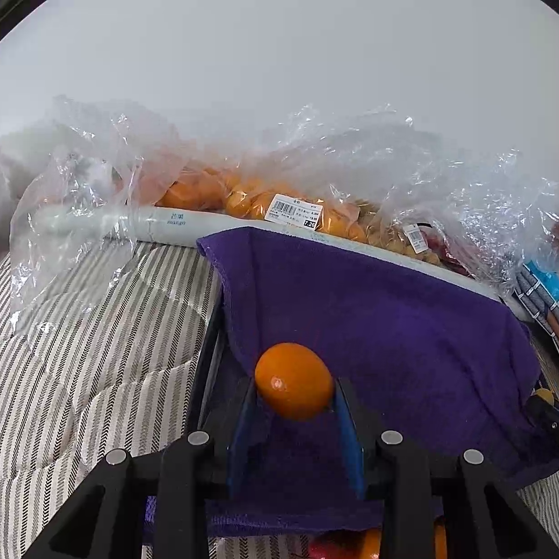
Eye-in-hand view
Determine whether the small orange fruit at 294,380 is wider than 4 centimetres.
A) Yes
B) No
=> B
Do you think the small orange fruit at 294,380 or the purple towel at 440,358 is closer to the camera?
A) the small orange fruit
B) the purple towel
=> A
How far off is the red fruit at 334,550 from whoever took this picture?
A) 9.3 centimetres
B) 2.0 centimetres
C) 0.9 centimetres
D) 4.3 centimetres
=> A
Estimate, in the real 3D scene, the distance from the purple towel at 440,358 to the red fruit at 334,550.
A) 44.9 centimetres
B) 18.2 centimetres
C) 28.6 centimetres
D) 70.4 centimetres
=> B
